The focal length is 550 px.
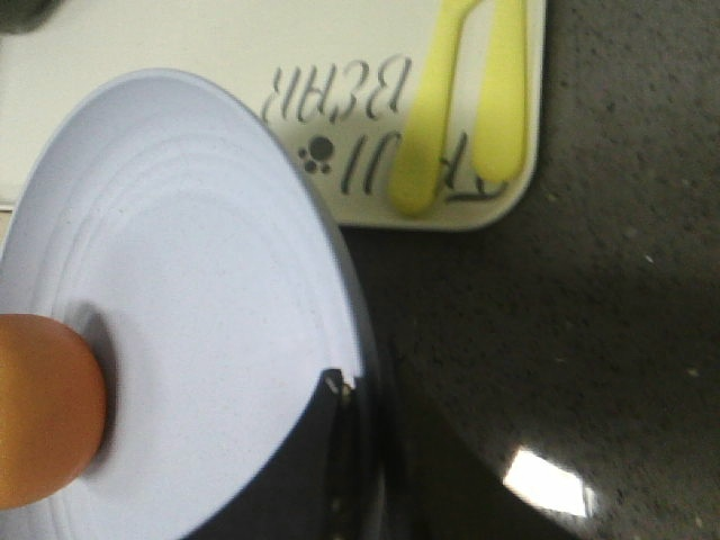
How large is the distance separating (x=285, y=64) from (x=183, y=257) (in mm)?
153

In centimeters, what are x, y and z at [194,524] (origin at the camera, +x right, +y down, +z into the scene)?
(-5.0, 8.3, 17.3)

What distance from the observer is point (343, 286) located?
0.383 feet

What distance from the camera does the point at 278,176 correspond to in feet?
0.486

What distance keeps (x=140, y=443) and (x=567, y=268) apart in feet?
0.581

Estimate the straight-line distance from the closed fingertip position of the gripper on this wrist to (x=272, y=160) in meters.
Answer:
0.070

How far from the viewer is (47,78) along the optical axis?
1.213ft

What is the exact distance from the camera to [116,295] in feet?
0.683

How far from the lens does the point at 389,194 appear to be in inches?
10.14

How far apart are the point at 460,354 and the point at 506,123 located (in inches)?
4.03

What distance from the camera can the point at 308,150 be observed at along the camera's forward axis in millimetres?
284

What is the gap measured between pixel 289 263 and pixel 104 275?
98mm

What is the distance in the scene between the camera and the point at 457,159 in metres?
0.251

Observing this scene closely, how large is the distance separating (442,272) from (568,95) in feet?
0.308

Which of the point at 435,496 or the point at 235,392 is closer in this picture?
the point at 435,496

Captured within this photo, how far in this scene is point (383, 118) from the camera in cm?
27.0

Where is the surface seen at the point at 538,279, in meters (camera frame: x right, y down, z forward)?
(0.076, 0.009, 0.233)

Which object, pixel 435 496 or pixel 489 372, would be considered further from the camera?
pixel 489 372

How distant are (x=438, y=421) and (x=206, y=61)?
287 mm

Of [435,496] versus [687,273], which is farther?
[687,273]

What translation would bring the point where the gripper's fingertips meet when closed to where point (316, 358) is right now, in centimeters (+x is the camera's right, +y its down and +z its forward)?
(-1.4, -0.5, 3.1)

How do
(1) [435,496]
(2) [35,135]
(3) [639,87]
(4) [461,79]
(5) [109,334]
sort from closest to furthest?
(1) [435,496], (5) [109,334], (3) [639,87], (4) [461,79], (2) [35,135]

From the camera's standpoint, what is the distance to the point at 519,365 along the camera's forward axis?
0.757ft

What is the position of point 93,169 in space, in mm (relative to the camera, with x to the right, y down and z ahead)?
(-95, -32, 202)

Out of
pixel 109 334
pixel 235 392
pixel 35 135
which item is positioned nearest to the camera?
pixel 235 392

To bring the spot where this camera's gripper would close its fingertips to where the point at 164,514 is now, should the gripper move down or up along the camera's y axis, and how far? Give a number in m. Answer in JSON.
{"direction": "down", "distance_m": 0.052}

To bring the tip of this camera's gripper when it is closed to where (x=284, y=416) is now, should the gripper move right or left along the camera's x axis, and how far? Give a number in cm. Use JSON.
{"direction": "left", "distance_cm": 2.3}
